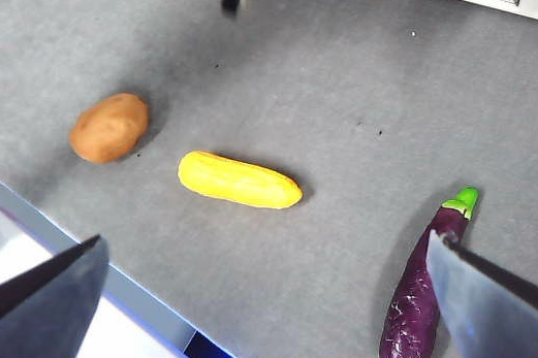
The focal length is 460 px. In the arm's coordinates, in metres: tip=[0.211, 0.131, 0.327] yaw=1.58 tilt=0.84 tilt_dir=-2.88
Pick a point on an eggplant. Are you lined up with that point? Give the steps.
Eggplant: pixel (412, 317)
Spot straight below the gripper: (372, 341)
Offset right in the image ≈ 0.035 m
Offset up in the image ≈ 0.016 m
Image right, in the arm's axes = (cos(yaw), sin(yaw)) = (cos(1.58), sin(1.58)) = (-0.009, 1.000)
Image up, in the arm's axes = (-sin(yaw), cos(yaw)) = (-1.000, -0.009)
Move = offset right · image right + offset up · image up = 0.035 · (-0.009, 1.000) + 0.016 · (-1.000, -0.009) = (-0.016, 0.035) m
New position = tip + move = (0.211, 0.131) + (-0.016, 0.035) = (0.195, 0.166) m
Distance to move = √((-0.016)² + 0.035²) = 0.038 m
Lined up (within 0.02 m)? 0.038 ≥ 0.02, so no
